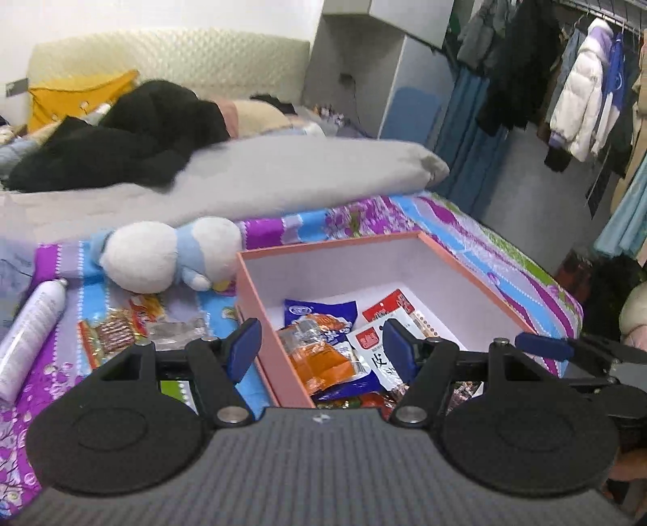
Operator: Is the spot at <185, 464> farther from the camera than the point located at <117, 328>? (yes/no)
Robot: No.
Operator: Which object lies further away from the lens, the point located at <178, 330> or the spot at <241, 441>? Reply in plain English.
Robot: The point located at <178, 330> is the more distant one.
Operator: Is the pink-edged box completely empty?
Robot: No, the box contains several colourful packets.
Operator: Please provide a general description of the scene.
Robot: The photo shows a cluttered bedroom with a padded headboard, rumpled bedding and clothes hanging on the right. An open pink-edged box holding colourful packets rests on a brightly patterned cloth, with a white and blue plush toy nearby. Black gripper parts occupy the foreground.
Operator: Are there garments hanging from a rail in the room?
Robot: Yes, several garments are hanging from a rail.
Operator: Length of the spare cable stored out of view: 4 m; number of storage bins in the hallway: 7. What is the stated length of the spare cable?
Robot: The stated length of the spare cable is 4 m.
Operator: Quick one: the plush toy located at <162, 255> nearer the lens than the spot at <116, 364>? (yes/no)
Robot: No.
